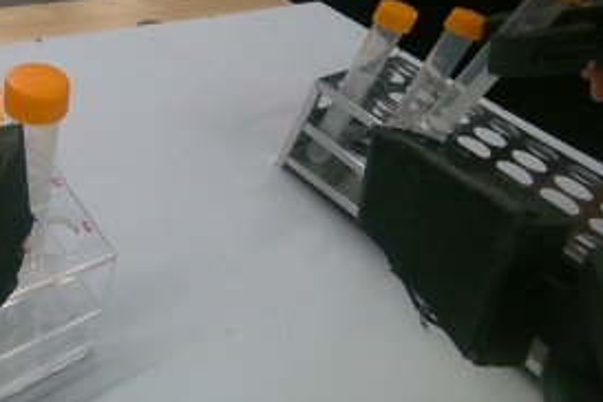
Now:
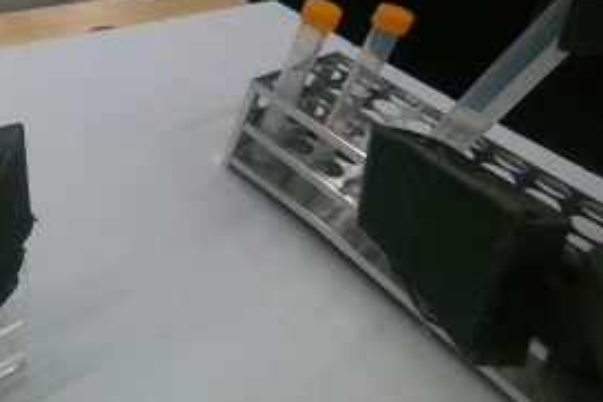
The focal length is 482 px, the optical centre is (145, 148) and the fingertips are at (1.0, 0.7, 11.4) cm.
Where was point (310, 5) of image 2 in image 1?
[386, 6]
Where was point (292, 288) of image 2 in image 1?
[351, 290]
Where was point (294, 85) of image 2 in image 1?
[361, 86]
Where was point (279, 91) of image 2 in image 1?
[344, 92]
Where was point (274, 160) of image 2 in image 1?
[333, 161]
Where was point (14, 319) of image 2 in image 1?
[92, 308]
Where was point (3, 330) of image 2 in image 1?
[78, 319]
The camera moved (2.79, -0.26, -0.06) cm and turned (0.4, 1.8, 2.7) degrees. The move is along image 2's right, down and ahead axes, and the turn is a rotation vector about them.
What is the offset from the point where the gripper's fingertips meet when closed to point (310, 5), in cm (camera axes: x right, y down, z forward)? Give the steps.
Same point in image 1: (386, 6)
Lens distortion: small
Without the rotation = (386, 6) rotated by (-0.4, -1.8, -2.7) degrees = (360, 1)
Disparity in x = 360 - 310 = 50 px
Pixels from centre = 360 - 145 = 215 px
Depth = (focal length * move right - pixels from centre * move ahead) / disparity = (482 * 2.79 - 215 * (-0.06)) / 50 = (1344.78 - (-12.9)) / 50 = 1357.68 / 50 = 27.2 cm
Right of the camera = (x - centre x) * depth / focal length = (310 - 145) * 27.2 / 482 = 9.3 cm
Down from the camera = (y - centre y) * depth / focal length = (5 - 148) * 27.2 / 482 = -8.1 cm
Offset = (right, down, depth) - fingertips = (9.3, -8.1, 27.2) - (1.0, 0.7, 11.4) = (8.3, -8.8, 15.8) cm
Between the fingers? no
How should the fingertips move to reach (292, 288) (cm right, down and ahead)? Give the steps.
Same point in image 1: (351, 290)
Lens distortion: small
Without the rotation = (351, 290) rotated by (-0.4, -1.8, -2.7) degrees = (340, 282)
Disparity in x = 340 - 292 = 48 px
Pixels from centre = 340 - 145 = 195 px
Depth = (focal length * move right - pixels from centre * move ahead) / disparity = (482 * 2.79 - 195 * (-0.06)) / 48 = (1344.78 - (-11.7)) / 48 = 1356.48 / 48 = 28.3 cm
Right of the camera = (x - centre x) * depth / focal length = (292 - 145) * 28.3 / 482 = 8.6 cm
Down from the camera = (y - centre y) * depth / focal length = (288 - 148) * 28.3 / 482 = 8.2 cm
Offset = (right, down, depth) - fingertips = (8.6, 8.2, 28.3) - (1.0, 0.7, 11.4) = (7.6, 7.5, 16.9) cm
Between the fingers? no
